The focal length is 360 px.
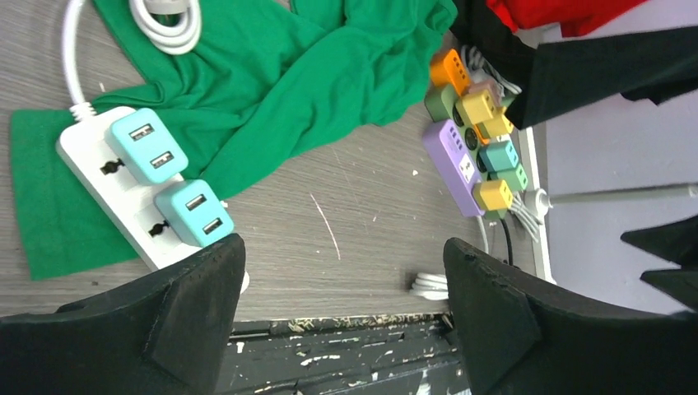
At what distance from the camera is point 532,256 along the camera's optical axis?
73.7 cm

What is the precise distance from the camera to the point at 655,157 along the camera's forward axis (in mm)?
727

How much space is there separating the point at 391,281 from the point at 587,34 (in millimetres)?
738

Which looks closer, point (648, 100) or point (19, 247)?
point (19, 247)

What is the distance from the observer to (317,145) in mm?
371

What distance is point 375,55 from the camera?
0.415m

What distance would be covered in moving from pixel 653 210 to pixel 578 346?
2.884 ft

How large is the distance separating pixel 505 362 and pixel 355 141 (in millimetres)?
353

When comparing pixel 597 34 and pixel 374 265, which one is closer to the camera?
pixel 374 265

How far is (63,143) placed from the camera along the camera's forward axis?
0.209 metres

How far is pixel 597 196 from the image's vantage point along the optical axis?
0.651 meters

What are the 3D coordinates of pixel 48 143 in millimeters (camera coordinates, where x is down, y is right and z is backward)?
(-36, -195, -228)

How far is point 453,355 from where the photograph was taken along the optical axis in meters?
0.519

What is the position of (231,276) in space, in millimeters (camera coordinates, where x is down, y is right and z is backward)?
(28, -43, -132)

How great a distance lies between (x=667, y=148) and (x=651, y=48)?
487 mm

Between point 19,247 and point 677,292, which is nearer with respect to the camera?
point 19,247

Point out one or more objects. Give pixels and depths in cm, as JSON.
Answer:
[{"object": "white power strip", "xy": [103, 191], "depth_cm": 22.2}]

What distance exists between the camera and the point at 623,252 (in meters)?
0.745
